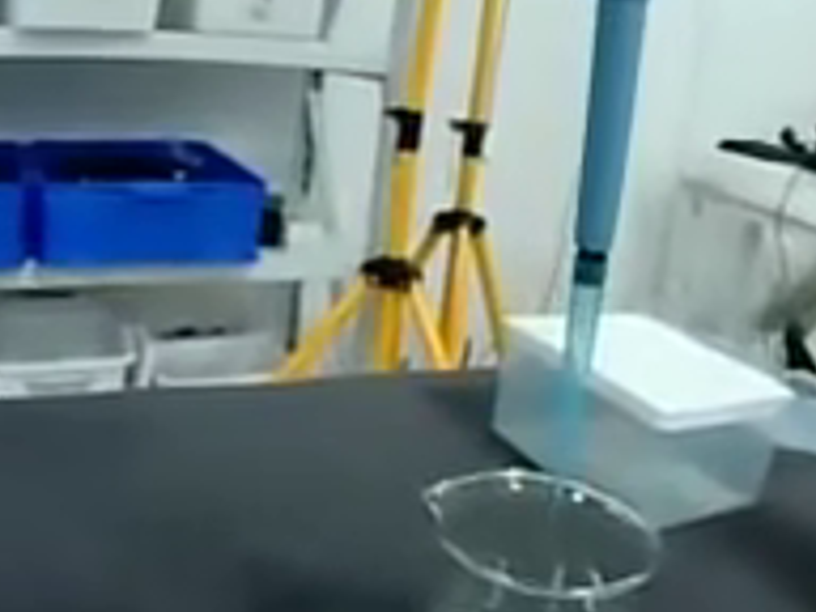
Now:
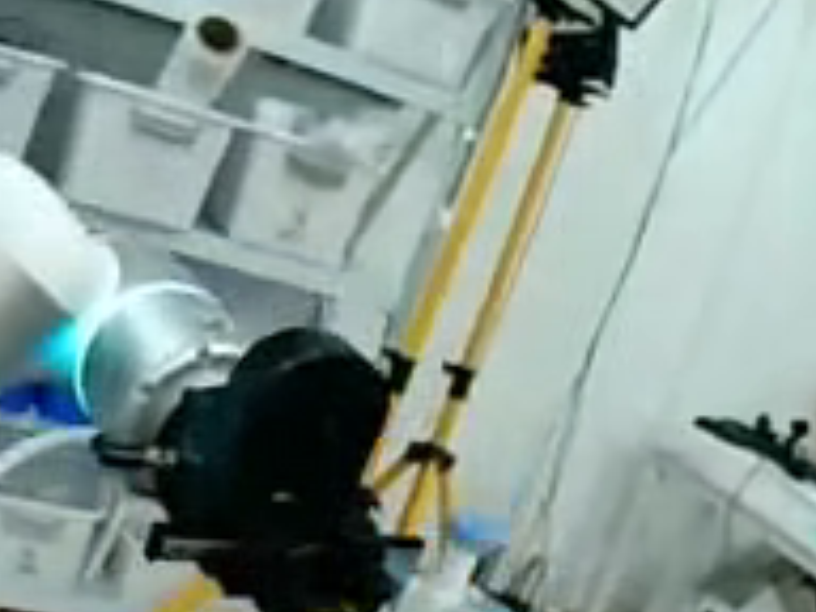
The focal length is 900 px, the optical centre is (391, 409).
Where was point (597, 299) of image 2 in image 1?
[588, 45]
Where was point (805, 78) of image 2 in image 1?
out of view
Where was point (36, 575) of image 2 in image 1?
hidden
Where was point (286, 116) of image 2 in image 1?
out of view
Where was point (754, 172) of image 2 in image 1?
out of view
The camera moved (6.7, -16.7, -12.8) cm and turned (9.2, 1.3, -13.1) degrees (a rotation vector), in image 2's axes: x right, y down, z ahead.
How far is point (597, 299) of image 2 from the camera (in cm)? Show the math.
Match in image 1: (588, 45)
Lens distortion: too large to triangulate
Estimated depth ≈ 263.3 cm
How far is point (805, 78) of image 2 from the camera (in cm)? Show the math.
Match in image 1: out of view, so can't triangulate
Estimated depth ≈ 266.9 cm
